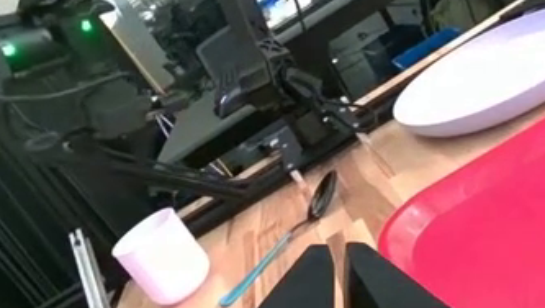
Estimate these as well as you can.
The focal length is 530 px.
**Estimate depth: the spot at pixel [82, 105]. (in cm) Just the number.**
58.1

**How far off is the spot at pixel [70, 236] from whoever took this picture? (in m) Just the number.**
0.817

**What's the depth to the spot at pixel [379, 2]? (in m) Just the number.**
1.175

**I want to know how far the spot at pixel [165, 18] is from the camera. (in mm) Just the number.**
4541

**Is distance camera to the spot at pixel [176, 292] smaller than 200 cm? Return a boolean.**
True

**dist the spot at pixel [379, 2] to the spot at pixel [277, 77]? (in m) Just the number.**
0.552

